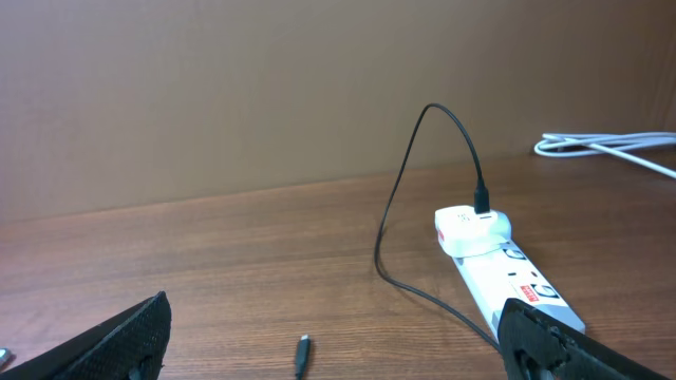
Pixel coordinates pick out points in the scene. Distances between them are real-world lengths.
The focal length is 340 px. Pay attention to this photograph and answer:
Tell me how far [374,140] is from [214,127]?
0.922 ft

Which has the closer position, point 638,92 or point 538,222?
point 538,222

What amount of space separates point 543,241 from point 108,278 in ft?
1.823

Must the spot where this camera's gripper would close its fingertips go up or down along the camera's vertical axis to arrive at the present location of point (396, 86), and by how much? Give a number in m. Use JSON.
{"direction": "up", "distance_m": 0.204}

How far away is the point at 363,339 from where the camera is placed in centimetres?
30.8

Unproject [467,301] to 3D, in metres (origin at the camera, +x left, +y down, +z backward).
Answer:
(-0.128, 0.108, -0.328)

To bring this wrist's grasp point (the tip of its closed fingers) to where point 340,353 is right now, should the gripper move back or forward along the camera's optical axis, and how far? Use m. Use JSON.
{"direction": "forward", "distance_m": 0.204}

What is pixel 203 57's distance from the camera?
1.800 feet

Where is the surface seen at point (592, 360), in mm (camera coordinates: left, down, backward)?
(-47, 31, -62)

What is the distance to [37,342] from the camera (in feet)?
1.223

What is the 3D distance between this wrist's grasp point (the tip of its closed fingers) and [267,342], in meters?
0.260

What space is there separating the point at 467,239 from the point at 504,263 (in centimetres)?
4.1

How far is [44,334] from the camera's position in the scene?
383 mm

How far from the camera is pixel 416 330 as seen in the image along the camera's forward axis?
30.7 centimetres

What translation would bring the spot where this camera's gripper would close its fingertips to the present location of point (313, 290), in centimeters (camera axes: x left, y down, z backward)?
(2.3, 7.7, -28.2)

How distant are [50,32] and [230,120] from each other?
1.005 ft

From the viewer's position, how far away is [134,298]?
416mm

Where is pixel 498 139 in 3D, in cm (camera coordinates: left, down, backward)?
(-28.5, -8.7, -59.5)

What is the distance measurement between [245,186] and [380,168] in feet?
0.841

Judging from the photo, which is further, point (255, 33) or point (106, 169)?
point (106, 169)

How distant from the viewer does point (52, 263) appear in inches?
20.79

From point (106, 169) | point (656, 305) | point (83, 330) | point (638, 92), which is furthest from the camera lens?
point (106, 169)

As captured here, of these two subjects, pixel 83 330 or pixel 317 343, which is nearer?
pixel 317 343

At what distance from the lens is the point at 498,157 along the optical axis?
0.608m

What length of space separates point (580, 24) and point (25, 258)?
0.949 m

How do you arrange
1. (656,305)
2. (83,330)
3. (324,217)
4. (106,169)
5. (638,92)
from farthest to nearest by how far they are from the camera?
(106,169), (638,92), (324,217), (83,330), (656,305)

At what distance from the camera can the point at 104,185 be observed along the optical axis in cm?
65.9
